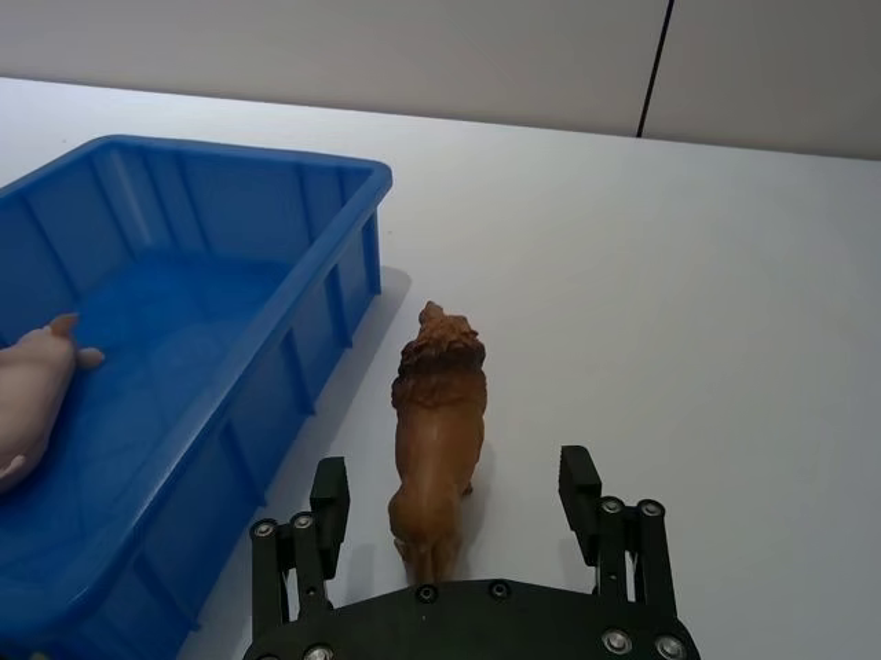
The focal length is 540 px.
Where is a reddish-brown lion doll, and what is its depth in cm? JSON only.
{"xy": [438, 407], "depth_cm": 17.9}
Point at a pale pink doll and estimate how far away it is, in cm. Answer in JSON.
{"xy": [28, 402], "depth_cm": 21.2}
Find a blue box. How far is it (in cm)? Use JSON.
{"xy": [249, 154], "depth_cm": 29.3}
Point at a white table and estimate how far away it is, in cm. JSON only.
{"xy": [688, 304], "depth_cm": 30.8}
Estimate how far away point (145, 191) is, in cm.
32.1
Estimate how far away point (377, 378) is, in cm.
26.4
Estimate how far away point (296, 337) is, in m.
0.213
